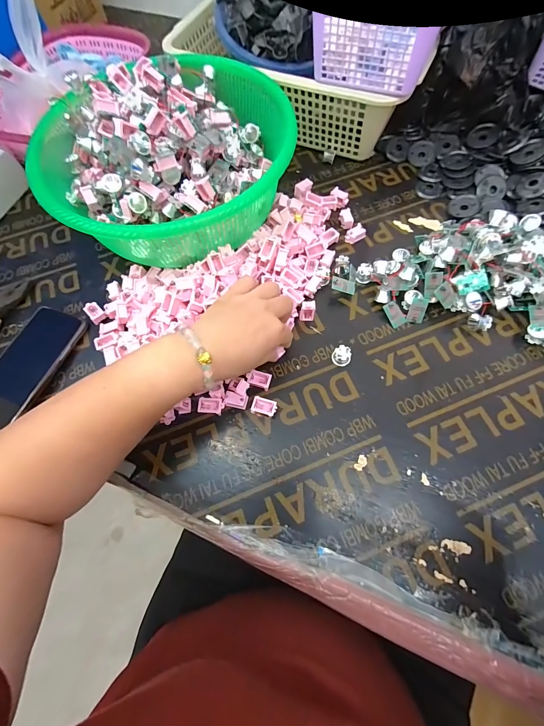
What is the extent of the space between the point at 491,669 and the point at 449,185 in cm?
59.1

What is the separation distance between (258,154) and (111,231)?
26.1cm

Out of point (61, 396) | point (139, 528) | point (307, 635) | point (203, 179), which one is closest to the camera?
point (61, 396)

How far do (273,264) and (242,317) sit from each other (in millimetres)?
136

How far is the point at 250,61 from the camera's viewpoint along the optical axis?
458mm

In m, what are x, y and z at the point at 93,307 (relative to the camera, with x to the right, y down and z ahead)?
(-0.243, -0.076, 0.421)

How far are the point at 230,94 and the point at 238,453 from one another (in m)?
0.51

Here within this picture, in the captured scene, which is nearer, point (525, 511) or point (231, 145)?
point (525, 511)

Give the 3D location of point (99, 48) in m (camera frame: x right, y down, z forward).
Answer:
(-0.315, -0.576, 0.566)

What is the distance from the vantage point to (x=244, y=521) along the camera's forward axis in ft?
1.08

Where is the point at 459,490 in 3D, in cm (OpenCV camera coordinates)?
(19.9, 13.6, 32.9)

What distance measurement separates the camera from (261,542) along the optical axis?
0.32 m

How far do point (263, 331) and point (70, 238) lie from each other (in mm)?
396

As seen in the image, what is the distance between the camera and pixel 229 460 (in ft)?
1.15

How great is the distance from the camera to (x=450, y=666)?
0.895 feet

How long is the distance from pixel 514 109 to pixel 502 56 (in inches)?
2.79

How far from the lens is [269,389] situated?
379mm

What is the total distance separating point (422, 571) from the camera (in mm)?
304

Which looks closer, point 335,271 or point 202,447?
point 202,447

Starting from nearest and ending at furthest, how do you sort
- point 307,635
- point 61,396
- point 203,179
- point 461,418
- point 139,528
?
point 61,396
point 307,635
point 461,418
point 203,179
point 139,528

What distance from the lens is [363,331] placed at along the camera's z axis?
40.5cm

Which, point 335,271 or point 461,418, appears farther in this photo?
point 335,271

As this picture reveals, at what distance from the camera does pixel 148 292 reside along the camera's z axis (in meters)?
0.40
